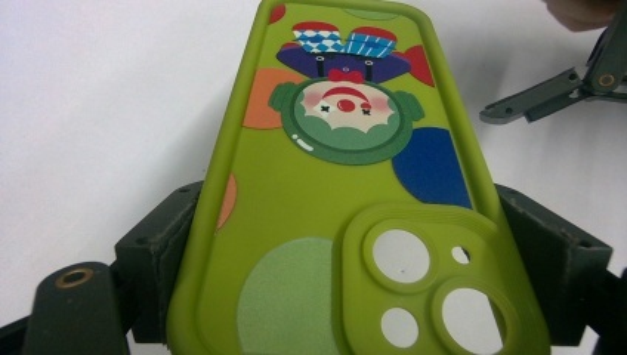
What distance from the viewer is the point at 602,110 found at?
10.02 inches

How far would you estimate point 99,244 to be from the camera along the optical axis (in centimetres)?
16.4

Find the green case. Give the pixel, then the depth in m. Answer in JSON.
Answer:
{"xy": [324, 200], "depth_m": 0.076}

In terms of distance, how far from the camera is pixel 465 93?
243mm

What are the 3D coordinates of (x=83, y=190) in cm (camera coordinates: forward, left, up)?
(17.6, 12.7, -0.7)

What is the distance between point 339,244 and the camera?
71mm

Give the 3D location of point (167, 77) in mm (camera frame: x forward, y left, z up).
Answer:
(218, 99, 68)

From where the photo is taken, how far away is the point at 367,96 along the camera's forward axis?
9.7 centimetres

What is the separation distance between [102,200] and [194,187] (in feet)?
0.408

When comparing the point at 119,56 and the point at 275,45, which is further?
the point at 119,56

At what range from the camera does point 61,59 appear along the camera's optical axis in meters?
0.215

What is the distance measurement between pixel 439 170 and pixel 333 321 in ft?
0.156

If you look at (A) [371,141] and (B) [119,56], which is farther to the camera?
(B) [119,56]

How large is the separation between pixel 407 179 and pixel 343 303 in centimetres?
3.6

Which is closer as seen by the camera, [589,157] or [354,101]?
[354,101]

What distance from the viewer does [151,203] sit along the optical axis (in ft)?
0.581

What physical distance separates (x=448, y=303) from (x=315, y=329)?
13.8 cm

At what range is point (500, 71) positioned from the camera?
25.9cm
